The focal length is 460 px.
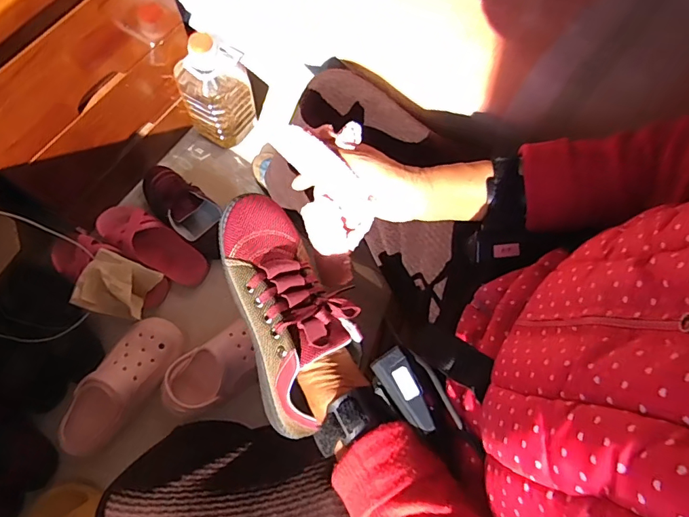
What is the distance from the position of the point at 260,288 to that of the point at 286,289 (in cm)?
2.4

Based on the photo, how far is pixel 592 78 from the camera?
494 millimetres

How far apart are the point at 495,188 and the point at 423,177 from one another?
0.213 ft

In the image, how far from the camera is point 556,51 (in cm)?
49.6

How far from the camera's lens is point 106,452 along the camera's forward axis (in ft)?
2.75

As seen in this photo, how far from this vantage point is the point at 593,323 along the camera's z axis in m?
0.26

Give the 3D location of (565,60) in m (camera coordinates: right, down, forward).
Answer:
(0.240, -0.218, 0.495)

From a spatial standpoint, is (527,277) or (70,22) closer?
(527,277)

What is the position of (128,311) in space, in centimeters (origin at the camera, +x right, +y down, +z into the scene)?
(-41.1, 9.7, 85.7)

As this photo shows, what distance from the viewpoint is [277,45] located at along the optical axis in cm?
76.7

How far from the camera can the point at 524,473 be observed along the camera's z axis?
26.4 cm

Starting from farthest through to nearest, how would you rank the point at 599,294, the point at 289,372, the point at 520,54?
the point at 520,54, the point at 289,372, the point at 599,294

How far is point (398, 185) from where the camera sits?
0.44 meters

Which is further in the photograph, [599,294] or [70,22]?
[70,22]

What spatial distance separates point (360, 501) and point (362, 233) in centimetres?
24.3

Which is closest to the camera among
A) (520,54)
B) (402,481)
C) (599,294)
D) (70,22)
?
(599,294)

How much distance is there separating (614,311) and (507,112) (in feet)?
1.09

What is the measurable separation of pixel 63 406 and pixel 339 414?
72.1 cm

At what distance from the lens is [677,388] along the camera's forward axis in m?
0.20

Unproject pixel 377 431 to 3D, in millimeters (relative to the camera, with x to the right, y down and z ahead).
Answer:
(24, 133, 371)

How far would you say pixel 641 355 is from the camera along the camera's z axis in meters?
0.22

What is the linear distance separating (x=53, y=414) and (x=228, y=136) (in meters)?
0.64

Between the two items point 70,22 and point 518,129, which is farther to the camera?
point 70,22
